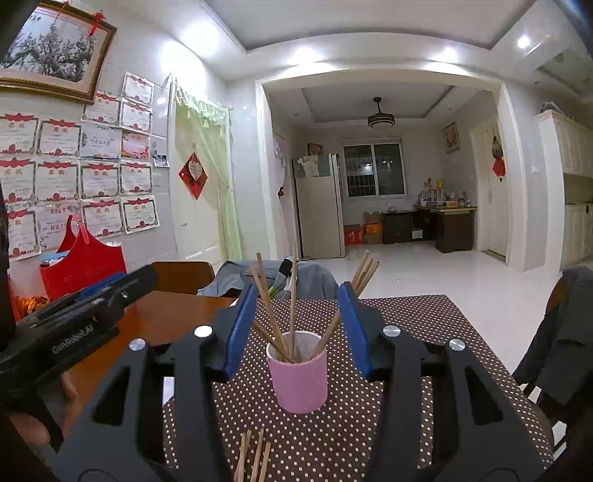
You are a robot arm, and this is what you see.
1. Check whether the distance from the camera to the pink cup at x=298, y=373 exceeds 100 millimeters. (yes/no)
Yes.
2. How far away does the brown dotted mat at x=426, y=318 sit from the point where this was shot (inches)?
17.8 inches.
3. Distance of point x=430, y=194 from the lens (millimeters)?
4037 millimeters.
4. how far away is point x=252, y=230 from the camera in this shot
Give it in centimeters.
233.9 centimeters.
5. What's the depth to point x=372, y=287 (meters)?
2.338 meters.
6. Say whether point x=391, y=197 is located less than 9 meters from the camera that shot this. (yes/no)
Yes.
